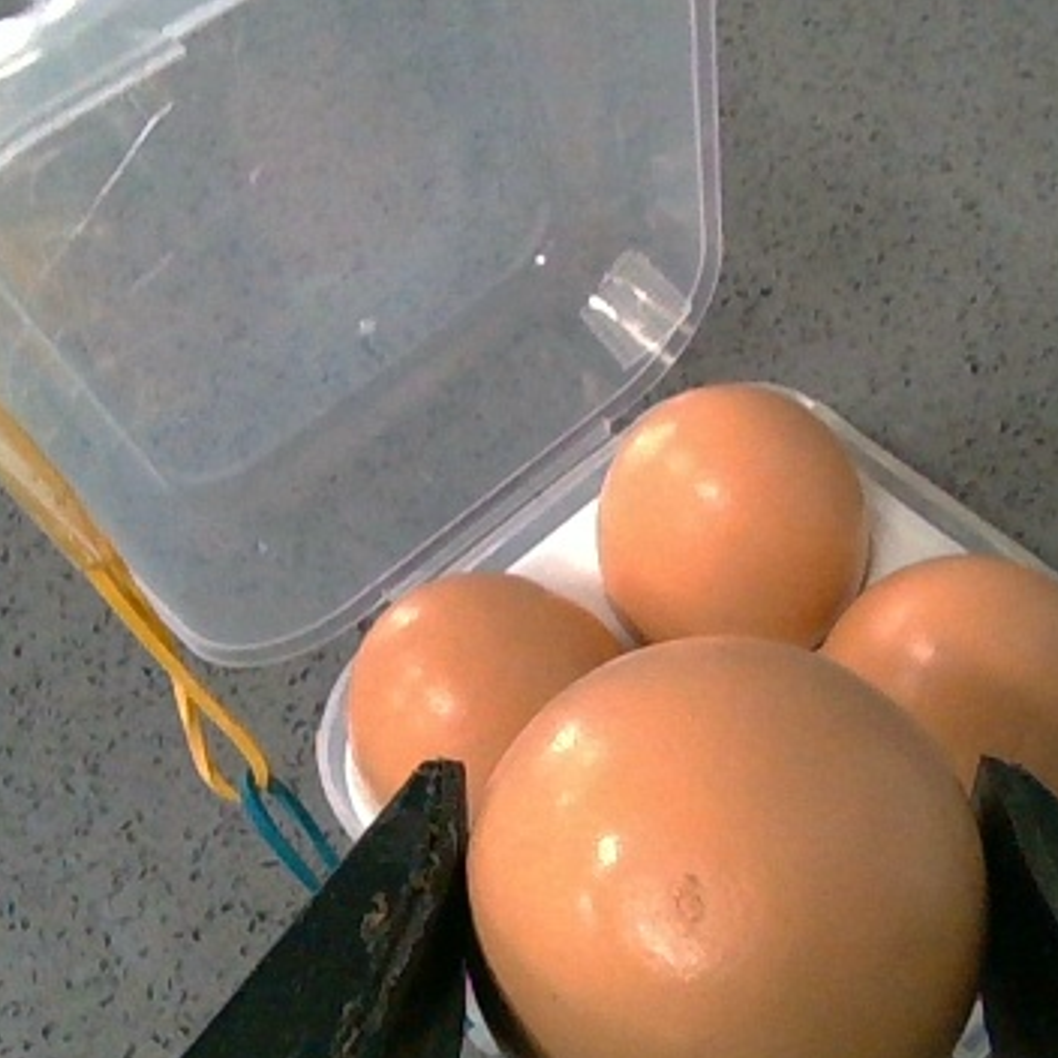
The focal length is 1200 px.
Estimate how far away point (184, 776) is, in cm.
22.6
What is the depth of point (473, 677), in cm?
15.8
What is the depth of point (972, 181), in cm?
27.4
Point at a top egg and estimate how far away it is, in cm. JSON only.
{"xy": [734, 530], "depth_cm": 16.9}
